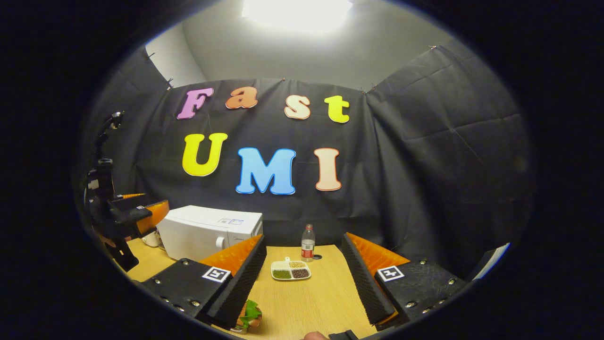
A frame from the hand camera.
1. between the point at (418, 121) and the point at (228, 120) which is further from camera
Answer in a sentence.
Of the point at (418, 121) and the point at (228, 120), the one sitting further away is the point at (228, 120).
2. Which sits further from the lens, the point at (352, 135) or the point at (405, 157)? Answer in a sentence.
Between the point at (405, 157) and the point at (352, 135), the more distant from the lens is the point at (352, 135).
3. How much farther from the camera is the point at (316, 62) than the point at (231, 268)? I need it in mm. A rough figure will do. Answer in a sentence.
Taking the point at (231, 268) as the reference, the point at (316, 62) is farther away by 1522 millimetres.
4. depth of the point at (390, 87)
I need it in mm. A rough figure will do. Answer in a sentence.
In camera coordinates, the point at (390, 87) has a depth of 796 millimetres.
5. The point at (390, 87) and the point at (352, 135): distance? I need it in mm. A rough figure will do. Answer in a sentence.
The Euclidean distance from the point at (390, 87) to the point at (352, 135) measures 532 millimetres.
